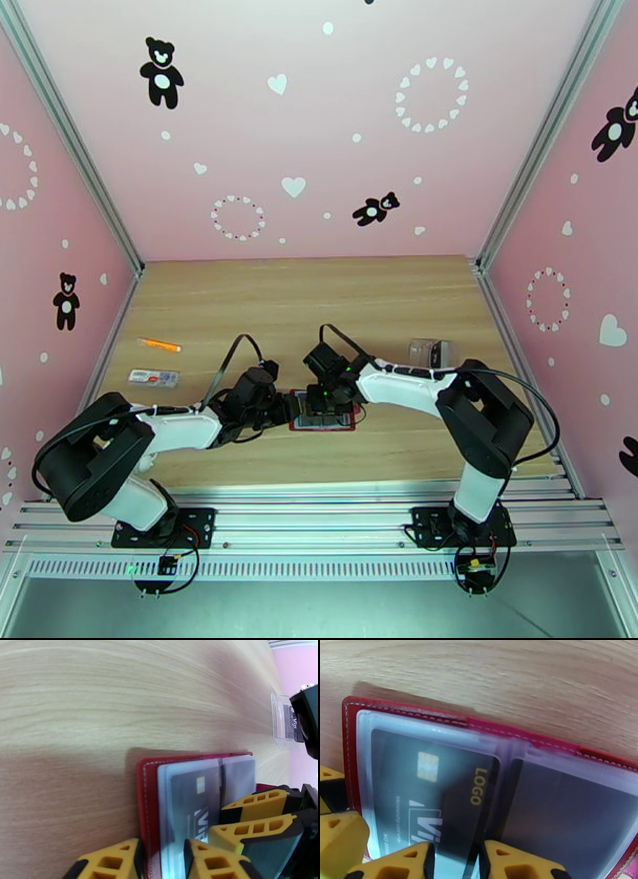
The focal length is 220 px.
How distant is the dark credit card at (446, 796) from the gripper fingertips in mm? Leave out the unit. 27
